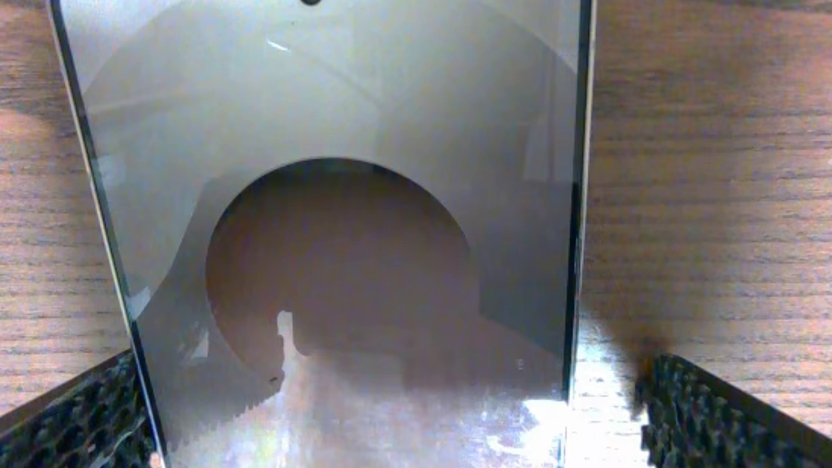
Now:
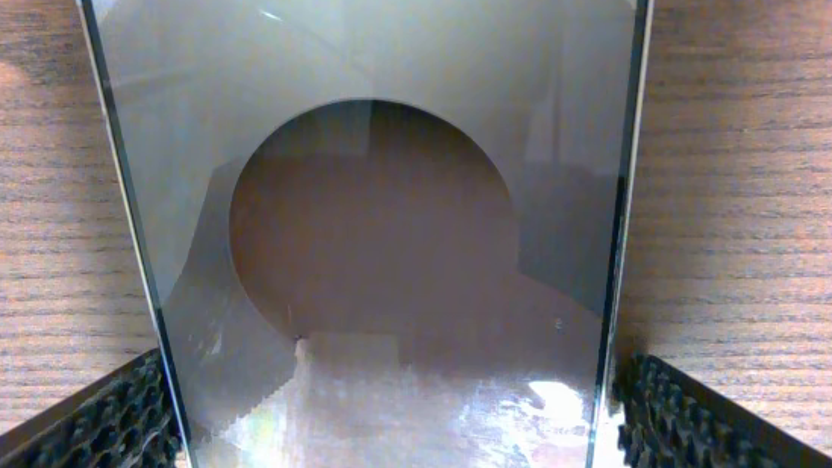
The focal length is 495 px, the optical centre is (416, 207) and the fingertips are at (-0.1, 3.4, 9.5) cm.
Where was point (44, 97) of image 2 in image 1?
[67, 149]
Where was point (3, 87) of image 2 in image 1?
[30, 139]
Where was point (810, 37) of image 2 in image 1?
[790, 95]
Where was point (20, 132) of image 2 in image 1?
[44, 181]
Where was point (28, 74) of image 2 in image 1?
[53, 128]
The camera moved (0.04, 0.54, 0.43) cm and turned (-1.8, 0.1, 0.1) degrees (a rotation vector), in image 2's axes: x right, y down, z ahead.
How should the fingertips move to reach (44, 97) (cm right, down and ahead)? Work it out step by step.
Same point in image 1: (67, 149)
Lens distortion: small
Corrected for the turn = (67, 149) rotated by (1.8, -0.1, -0.1) degrees = (64, 134)
Parallax in y = 134 - 97 = 37 px
Pixels from centre = 134 - 207 = -73 px
Depth = (focal length * move down - pixels from centre * move ahead) / parallax = (495 * 0.54 - (-73) * 0.43) / 37 = (267.3 - (-31.39)) / 37 = 298.69 / 37 = 8.1 cm
Right of the camera = (x - centre x) * depth / focal length = (44 - 416) * 8.1 / 495 = -6.1 cm
Down from the camera = (y - centre y) * depth / focal length = (97 - 207) * 8.1 / 495 = -1.8 cm
From the fingertips = (right, down, depth) - fingertips = (-6.1, -1.8, 8.1) - (-0.1, 3.4, 9.5) = (-6.0, -5.2, -1.4) cm
Between the fingers? no
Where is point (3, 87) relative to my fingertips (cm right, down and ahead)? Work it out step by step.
Same point in image 1: (30, 139)
Lens distortion: small
Corrected for the turn = (30, 139) rotated by (1.8, -0.1, -0.1) degrees = (27, 124)
Parallax in y = 124 - 87 = 37 px
Pixels from centre = 124 - 207 = -83 px
Depth = (focal length * move down - pixels from centre * move ahead) / parallax = (495 * 0.54 - (-83) * 0.43) / 37 = (267.3 - (-35.69)) / 37 = 302.99 / 37 = 8.2 cm
Right of the camera = (x - centre x) * depth / focal length = (3 - 416) * 8.2 / 495 = -6.8 cm
Down from the camera = (y - centre y) * depth / focal length = (87 - 207) * 8.2 / 495 = -2.0 cm
From the fingertips = (right, down, depth) - fingertips = (-6.8, -2.0, 8.2) - (-0.1, 3.4, 9.5) = (-6.7, -5.4, -1.3) cm
Between the fingers? no
